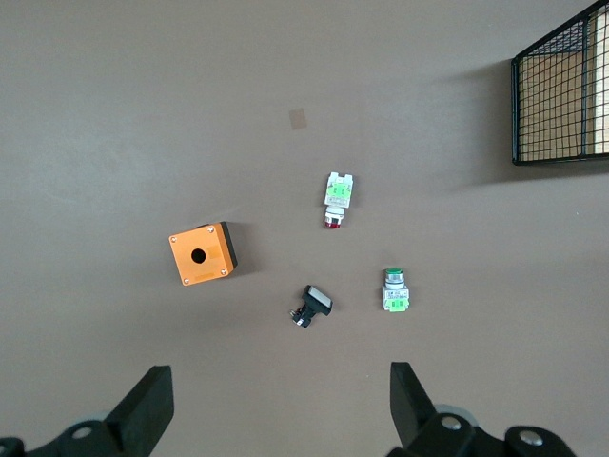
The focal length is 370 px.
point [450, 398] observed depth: 24 inches
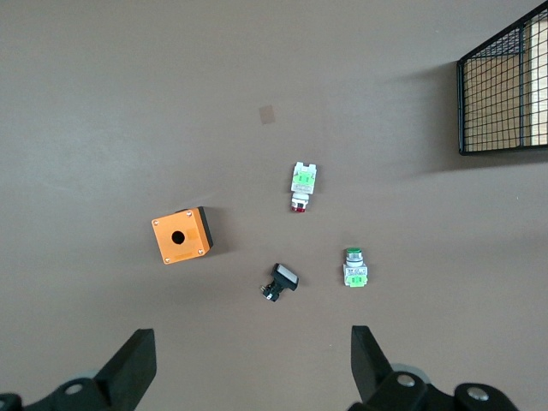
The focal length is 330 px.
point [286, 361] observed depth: 25 inches
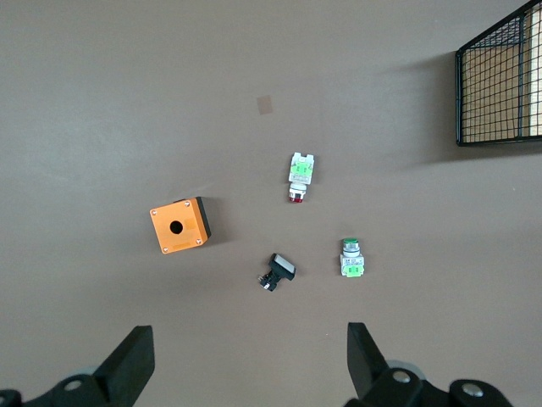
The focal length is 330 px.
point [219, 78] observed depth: 22 inches
